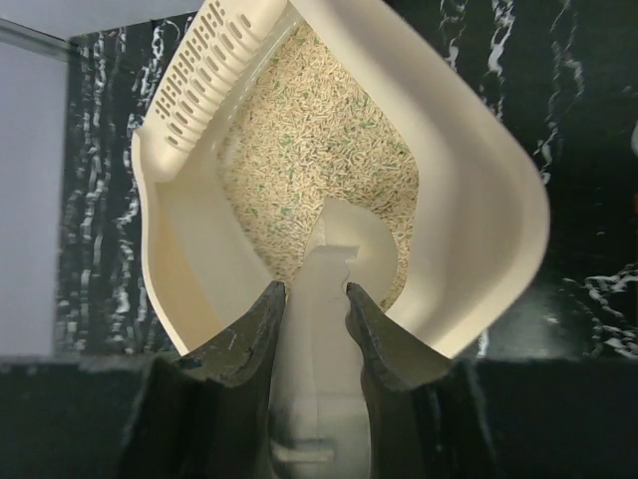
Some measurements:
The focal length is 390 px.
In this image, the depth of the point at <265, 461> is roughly 3.5 in.
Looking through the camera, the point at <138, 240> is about 22.6 in away.
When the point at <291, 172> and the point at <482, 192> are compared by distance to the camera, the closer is the point at <482, 192>.
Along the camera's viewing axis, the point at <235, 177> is 17.5 in out.
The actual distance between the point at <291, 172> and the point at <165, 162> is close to 4.9 in.
